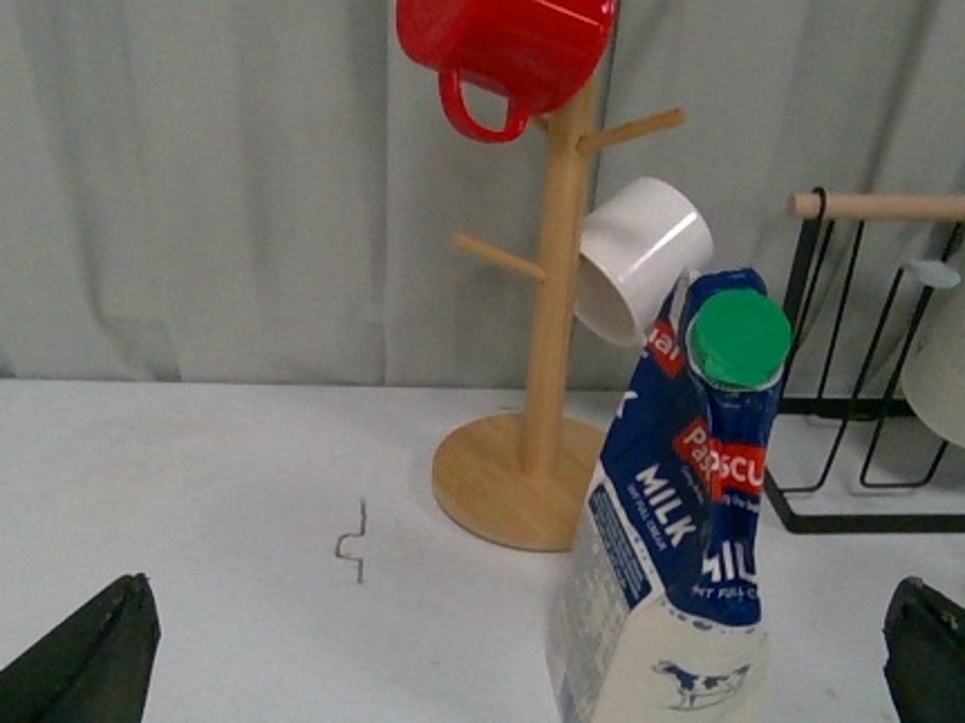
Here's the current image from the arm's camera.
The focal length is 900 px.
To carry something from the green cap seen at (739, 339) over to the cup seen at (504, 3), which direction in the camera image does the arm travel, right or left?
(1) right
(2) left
2

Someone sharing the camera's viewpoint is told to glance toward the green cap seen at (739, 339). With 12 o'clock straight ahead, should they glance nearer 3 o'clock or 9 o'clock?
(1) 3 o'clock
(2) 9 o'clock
1

